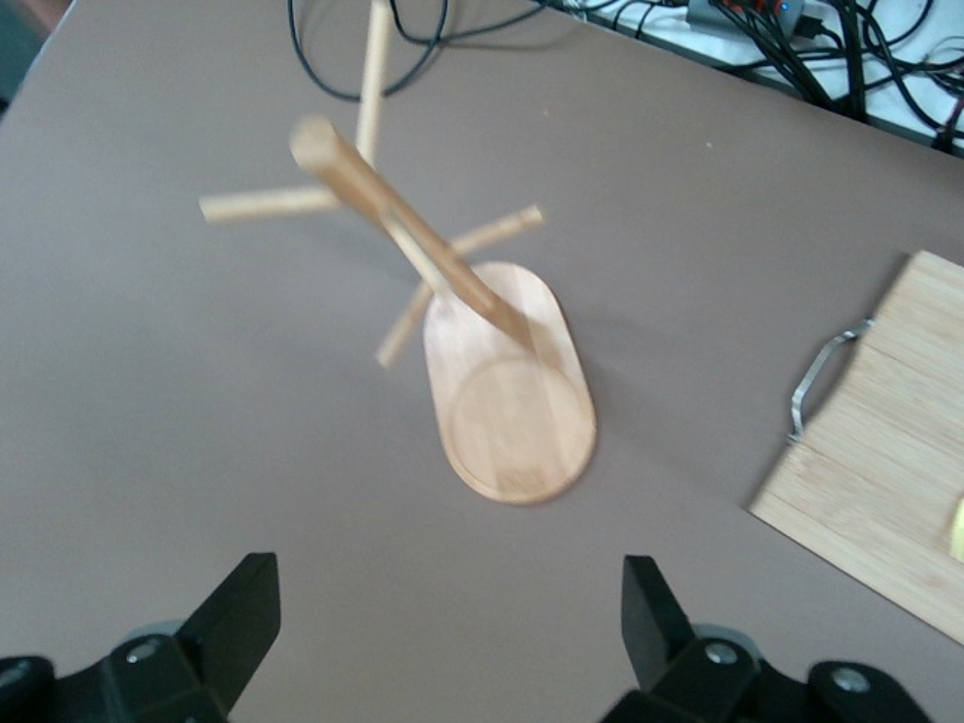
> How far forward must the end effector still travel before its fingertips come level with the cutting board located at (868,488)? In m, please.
0.259 meters.
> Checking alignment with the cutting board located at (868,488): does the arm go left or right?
Right.
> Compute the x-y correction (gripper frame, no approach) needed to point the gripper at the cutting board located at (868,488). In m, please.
0.291 meters to the right, 0.050 meters down.
